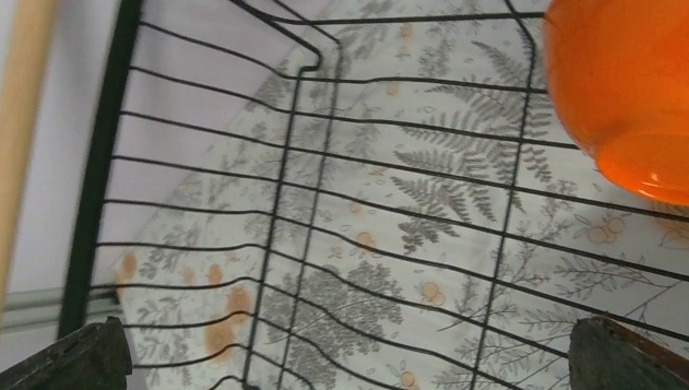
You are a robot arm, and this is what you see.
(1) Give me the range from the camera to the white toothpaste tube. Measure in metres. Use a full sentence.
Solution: This image doesn't seem to have a white toothpaste tube in it.
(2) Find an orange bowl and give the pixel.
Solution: (680, 55)
